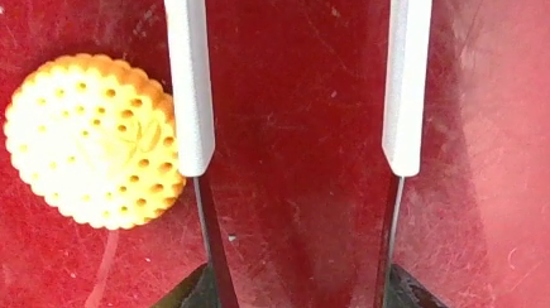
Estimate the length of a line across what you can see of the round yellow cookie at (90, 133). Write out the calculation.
Real span ≈ 4.7 cm
Endpoints: (78, 55), (105, 227)
Span in pixels = √((105 − 78)² + (227 − 55)²) = 174 px
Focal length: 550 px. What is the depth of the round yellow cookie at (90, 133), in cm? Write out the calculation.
Distance from the camera = focal length × real span ÷ span in pixels = 550 × 4.7 ÷ 174 = 14.9 cm
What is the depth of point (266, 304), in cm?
18.0
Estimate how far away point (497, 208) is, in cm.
16.3
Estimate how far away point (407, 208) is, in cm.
16.3
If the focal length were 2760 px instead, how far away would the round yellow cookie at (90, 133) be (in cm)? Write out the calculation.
Distance from the camera = focal length × real span ÷ span in pixels = 2760 × 4.7 ÷ 174 = 74.6 cm
